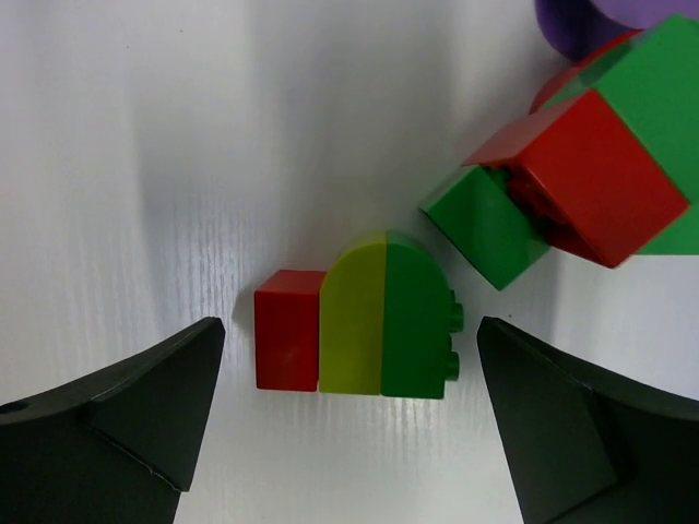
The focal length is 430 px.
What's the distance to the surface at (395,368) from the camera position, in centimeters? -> 13cm or so.
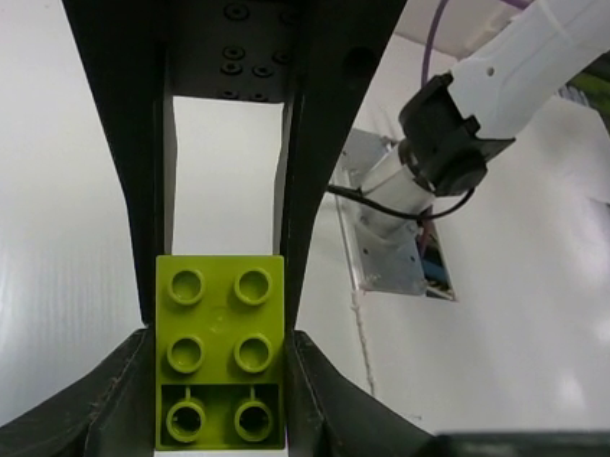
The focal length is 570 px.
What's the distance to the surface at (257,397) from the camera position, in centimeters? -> 14cm or so.
